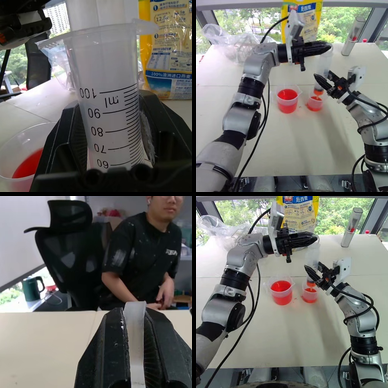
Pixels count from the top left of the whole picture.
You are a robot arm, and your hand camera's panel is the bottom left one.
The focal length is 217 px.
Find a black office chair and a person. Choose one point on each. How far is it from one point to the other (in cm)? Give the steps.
Black office chair: at (69, 248), depth ~ 107.6 cm
Person: at (146, 253), depth ~ 101.3 cm
Offset across the image ~ 37.6 cm
Depth offset = 107.6 - 101.3 = 6.3 cm
Total distance = sqrt(offset across the image**2 + depth offset**2) = sqrt(37.6**2 + 6.3**2) = 38.1 cm
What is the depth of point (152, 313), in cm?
9.3
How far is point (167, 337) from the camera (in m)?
0.074
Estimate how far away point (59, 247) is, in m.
1.052
